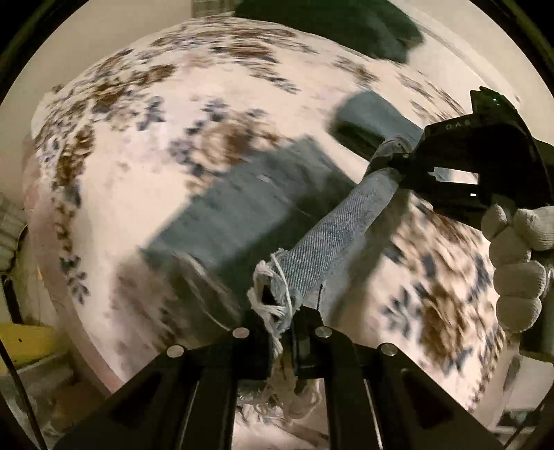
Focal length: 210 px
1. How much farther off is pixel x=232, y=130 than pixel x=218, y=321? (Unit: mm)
~112 millimetres
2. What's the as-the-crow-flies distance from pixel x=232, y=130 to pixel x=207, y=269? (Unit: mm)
~244 millimetres
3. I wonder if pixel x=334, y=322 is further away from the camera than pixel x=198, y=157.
No
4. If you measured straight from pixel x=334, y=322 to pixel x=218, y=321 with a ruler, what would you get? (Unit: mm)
~140 millimetres
